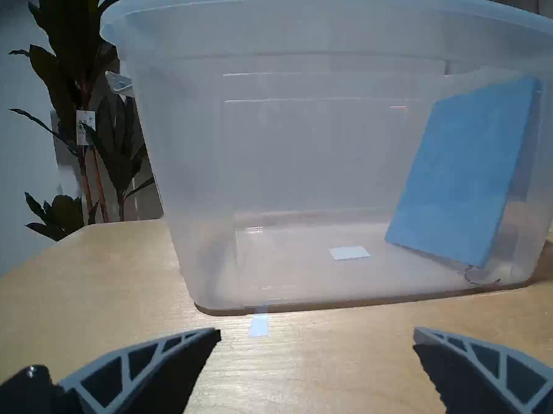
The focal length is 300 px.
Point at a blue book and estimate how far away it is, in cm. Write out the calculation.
Position in the image: (453, 201)
Opposite edges: (434, 255), (487, 86)
Span in the image = √((487 - 434)² + (255 - 86)²) = 177 px
True span ≈ 13.6 cm
Distance from the camera = focal length × true span / span in the image = 300 × 13.6 / 177 = 23.1 cm
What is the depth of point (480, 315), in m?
0.24
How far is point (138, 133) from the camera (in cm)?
109.9
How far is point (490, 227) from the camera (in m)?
0.25
